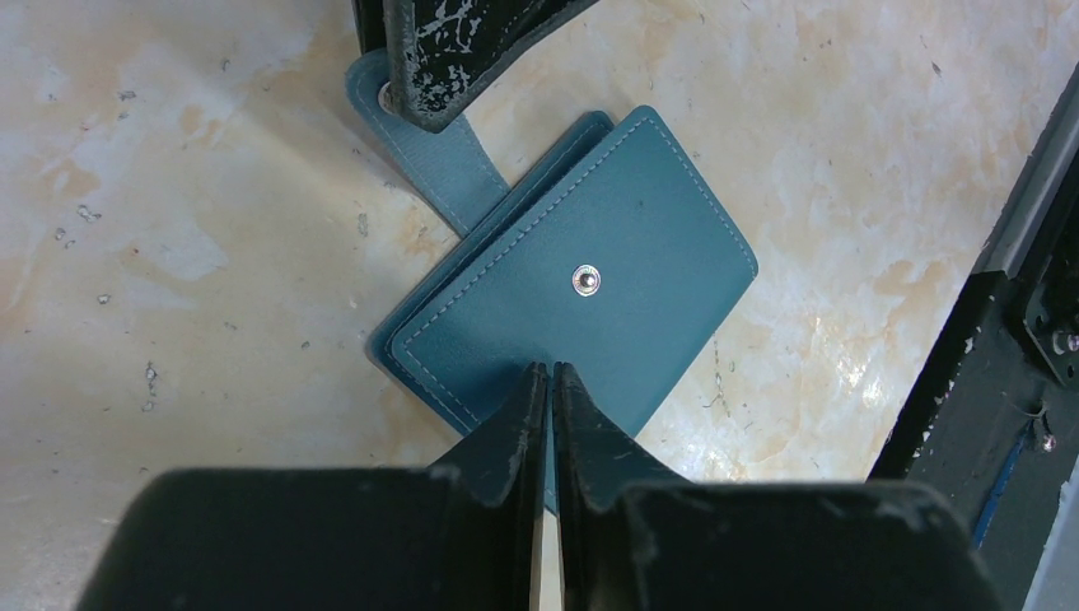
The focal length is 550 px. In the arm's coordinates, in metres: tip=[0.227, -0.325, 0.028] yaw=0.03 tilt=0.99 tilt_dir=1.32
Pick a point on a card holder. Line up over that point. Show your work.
Card holder: at (611, 242)
Spot straight below the gripper: (524, 373)
Error right in the picture ≈ 0.021 m
Error up in the picture ≈ 0.039 m
Picture right, in the arm's axes = (cos(yaw), sin(yaw)) = (cos(0.03), sin(0.03)) = (1.000, 0.030)
Picture up, in the arm's axes = (-sin(yaw), cos(yaw)) = (-0.030, 1.000)
Move = error right × picture right + error up × picture up = 0.021 × (1.000, 0.030) + 0.039 × (-0.030, 1.000) = (0.020, 0.040) m
New position = tip + move = (0.227, -0.325) + (0.020, 0.040) = (0.247, -0.285) m
Length of the move = √(0.020² + 0.040²) = 0.045 m
Lined up already (within 0.02 m)? 0.045 ≥ 0.02, so no
